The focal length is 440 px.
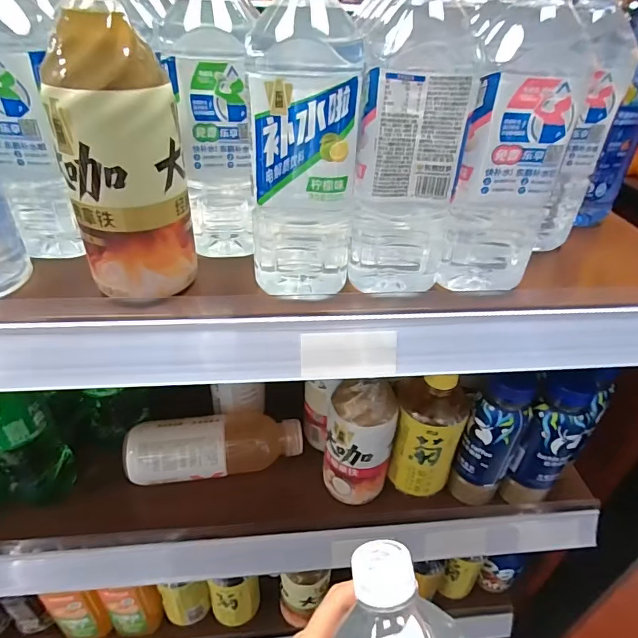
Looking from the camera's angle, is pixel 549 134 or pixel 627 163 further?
pixel 627 163

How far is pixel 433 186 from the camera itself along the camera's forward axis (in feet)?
0.852

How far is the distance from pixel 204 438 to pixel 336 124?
34.8 centimetres

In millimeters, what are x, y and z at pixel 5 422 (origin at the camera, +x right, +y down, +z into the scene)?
(-275, 91, 385)

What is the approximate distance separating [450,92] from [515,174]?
66mm

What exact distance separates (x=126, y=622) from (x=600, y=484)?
64.6cm

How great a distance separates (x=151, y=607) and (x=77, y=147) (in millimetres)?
623

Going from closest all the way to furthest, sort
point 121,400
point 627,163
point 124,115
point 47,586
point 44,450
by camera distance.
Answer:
point 124,115 → point 627,163 → point 44,450 → point 121,400 → point 47,586

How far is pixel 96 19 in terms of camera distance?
0.701 ft

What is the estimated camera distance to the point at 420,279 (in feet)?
1.021

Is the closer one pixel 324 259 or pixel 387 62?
pixel 387 62

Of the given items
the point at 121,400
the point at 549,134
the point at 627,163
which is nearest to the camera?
the point at 549,134

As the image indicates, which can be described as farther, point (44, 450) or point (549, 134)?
point (44, 450)

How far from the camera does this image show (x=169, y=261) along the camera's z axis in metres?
0.275

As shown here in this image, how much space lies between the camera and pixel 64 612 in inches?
22.52

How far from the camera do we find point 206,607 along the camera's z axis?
636mm

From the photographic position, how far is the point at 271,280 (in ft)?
0.995

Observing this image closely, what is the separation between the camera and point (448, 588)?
2.172 ft

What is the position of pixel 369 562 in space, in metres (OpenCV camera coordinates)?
(0.024, 0.118, 0.211)

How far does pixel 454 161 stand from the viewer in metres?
0.252

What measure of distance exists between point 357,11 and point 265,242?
0.135 meters

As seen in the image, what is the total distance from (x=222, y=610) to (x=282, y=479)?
0.842 feet

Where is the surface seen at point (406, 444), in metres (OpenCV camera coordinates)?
(0.087, 0.125, 0.435)
